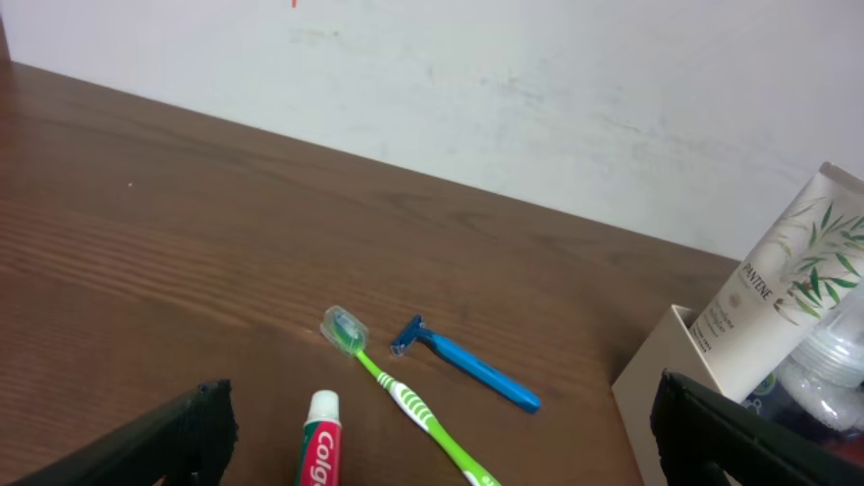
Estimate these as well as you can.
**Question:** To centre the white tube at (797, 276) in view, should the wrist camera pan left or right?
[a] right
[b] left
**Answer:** [a]

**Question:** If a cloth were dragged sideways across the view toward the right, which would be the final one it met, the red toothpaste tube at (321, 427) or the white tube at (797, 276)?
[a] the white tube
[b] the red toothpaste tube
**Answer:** [a]

